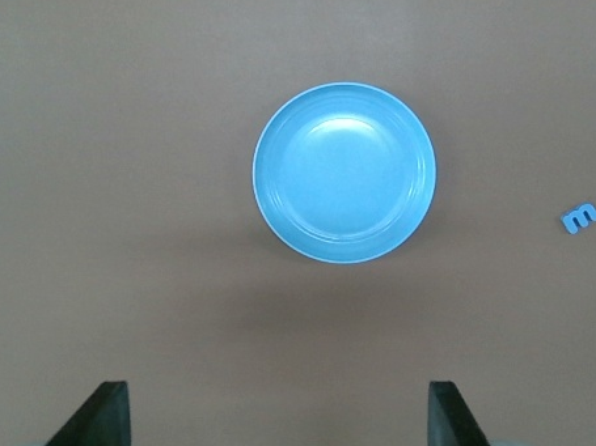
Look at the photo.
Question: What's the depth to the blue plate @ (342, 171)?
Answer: 56.1 centimetres

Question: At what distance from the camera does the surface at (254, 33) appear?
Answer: 54.0 centimetres

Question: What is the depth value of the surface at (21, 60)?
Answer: 55.7 centimetres

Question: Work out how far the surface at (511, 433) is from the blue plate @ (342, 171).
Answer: 38.4 centimetres

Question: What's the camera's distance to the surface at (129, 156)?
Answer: 57.4 centimetres

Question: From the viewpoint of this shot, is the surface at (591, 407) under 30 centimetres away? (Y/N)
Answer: N

